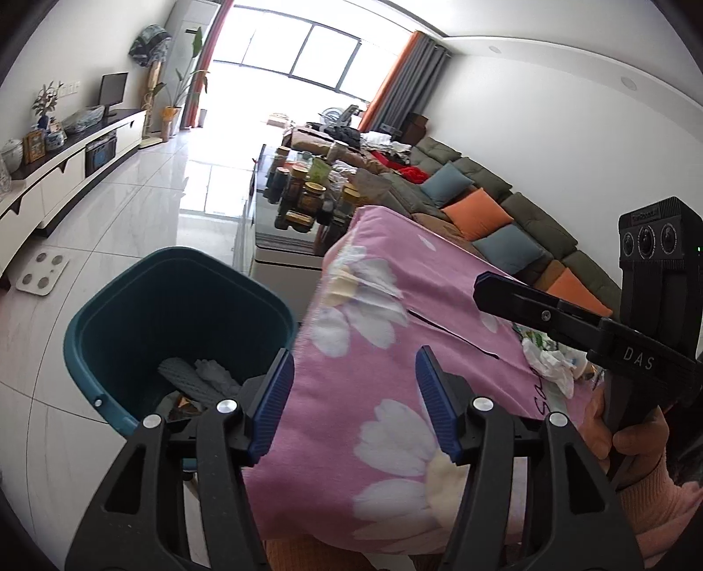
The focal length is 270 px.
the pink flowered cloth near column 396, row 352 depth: 0.20 m.
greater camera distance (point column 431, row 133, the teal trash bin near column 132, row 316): Point column 431, row 133.
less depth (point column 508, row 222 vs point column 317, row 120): Point column 508, row 222.
